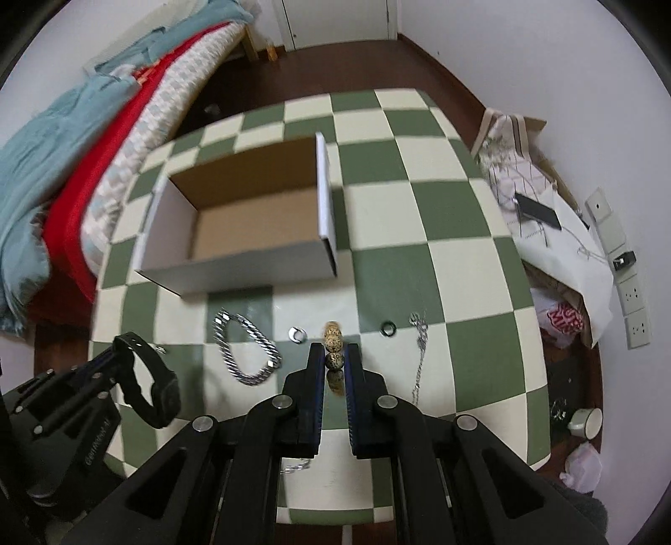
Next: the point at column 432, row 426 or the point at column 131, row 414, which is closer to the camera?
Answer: The point at column 432, row 426
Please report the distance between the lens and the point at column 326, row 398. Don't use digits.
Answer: Twenty-one centimetres
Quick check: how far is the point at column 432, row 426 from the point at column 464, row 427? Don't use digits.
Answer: One centimetre
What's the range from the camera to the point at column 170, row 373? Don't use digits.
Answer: Fifteen centimetres
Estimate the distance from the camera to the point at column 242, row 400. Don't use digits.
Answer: Twenty-one centimetres
